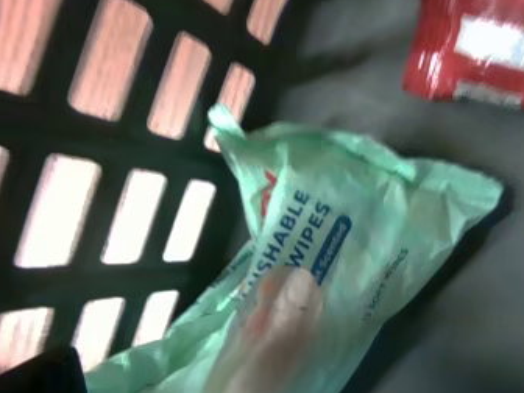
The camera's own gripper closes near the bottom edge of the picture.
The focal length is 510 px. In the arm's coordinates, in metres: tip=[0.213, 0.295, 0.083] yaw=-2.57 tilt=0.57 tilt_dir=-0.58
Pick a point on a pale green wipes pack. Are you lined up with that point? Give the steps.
Pale green wipes pack: pixel (292, 308)
Going straight down, the gripper lands at: (357, 337)
Offset right in the image ≈ -0.015 m
Offset up in the image ≈ 0.008 m
Image right, in the arm's axes = (cos(yaw), sin(yaw)) = (cos(-2.57), sin(-2.57)) = (-0.841, -0.541)
Image up, in the arm's axes = (-sin(yaw), cos(yaw)) = (0.541, -0.841)
Move = offset right · image right + offset up · image up = -0.015 · (-0.841, -0.541) + 0.008 · (0.541, -0.841) = (0.017, 0.001) m
Target = tip + move = (0.213, 0.295) + (0.017, 0.001) = (0.230, 0.296) m
Distance to move = √(0.017² + 0.001²) = 0.017 m
Lined up (within 0.02 m)? 0.017 < 0.02, so yes
